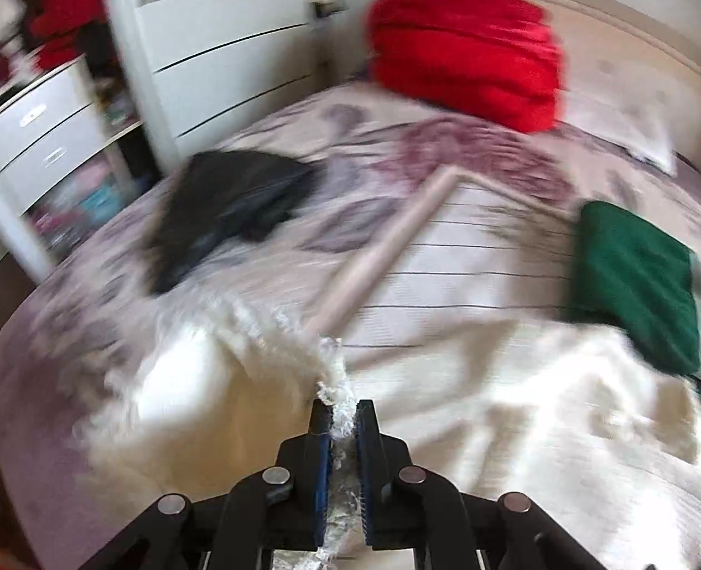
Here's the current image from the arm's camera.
Operator: I want to know how far pixel <69, 250> is from the camera. Report lengths in cm. Round it. Reply in plain English.
Robot: Looking through the camera, pixel <69, 250> is about 104 centimeters away.
Operator: Need depth of pixel <185, 194> from the camera. Report lengths in cm. Round it. Reply in plain English.
Robot: Relative to the camera, pixel <185, 194> sits at a depth of 55 centimeters.
Operator: how far away is pixel <289, 79> from the camera in this shot
Report lengths in cm. Round it. Reply in plain English.
Robot: The depth of pixel <289, 79> is 142 centimeters.
Operator: Tell me how far it is between pixel <69, 250> and pixel <386, 160>. Report lengths in cm. Round it. Reply in plain English.
Robot: Going straight from pixel <69, 250> to pixel <386, 160> covers 129 centimeters.
Operator: Is the distance from the camera to pixel <564, 455> greater than the distance to pixel <234, 205>? (Y/N)
Robot: N
Operator: I want to know how far pixel <553, 101> is from the camera. Report lengths in cm. Round it. Reply in plain English.
Robot: From the lens, pixel <553, 101> is about 73 centimeters away.
